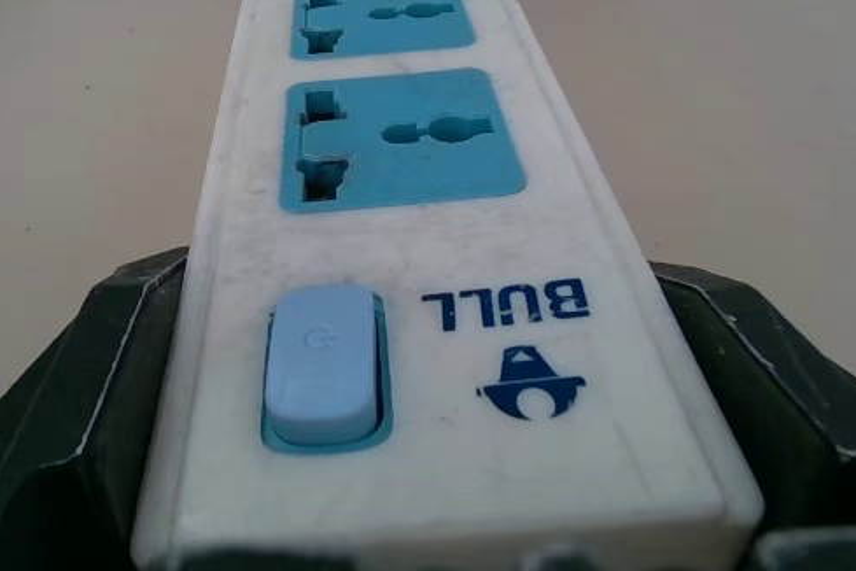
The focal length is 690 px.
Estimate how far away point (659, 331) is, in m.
0.072
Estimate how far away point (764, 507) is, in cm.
6.1
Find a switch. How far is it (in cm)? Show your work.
Position in the image: (322, 354)
Edge pixels: (322, 286), (322, 444)
Size in the image = 444 - 286 = 158 px
Real size ~ 1.6 cm
Depth = focal length * real size / size in the image = 690 * 1.6 / 158 = 7.0 cm
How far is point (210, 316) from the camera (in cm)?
7.6
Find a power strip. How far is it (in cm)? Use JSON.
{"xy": [433, 372], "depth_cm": 7.0}
